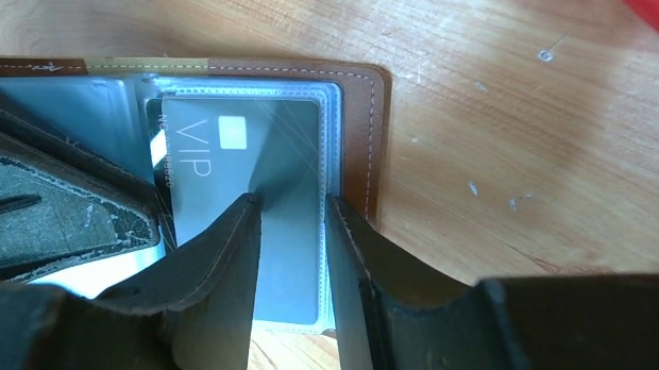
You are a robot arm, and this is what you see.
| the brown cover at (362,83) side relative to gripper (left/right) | Right |
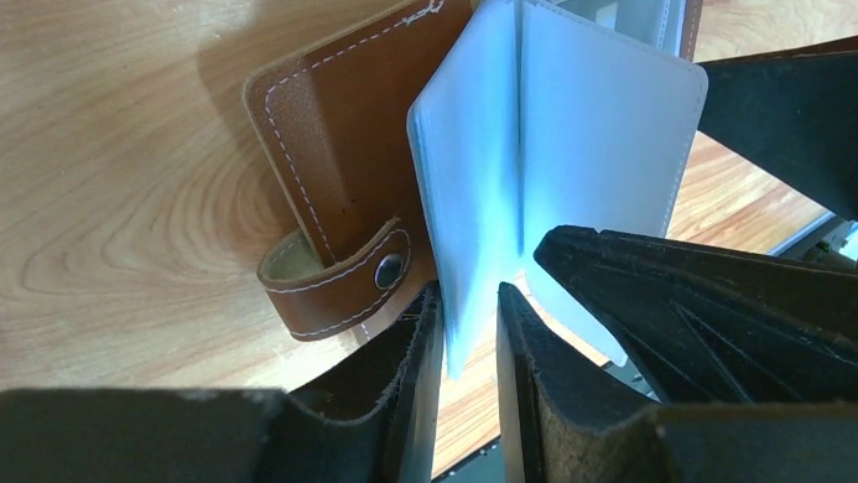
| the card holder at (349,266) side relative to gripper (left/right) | Left |
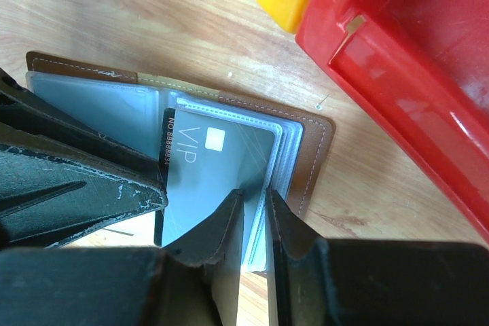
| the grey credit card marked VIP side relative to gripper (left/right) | Left |
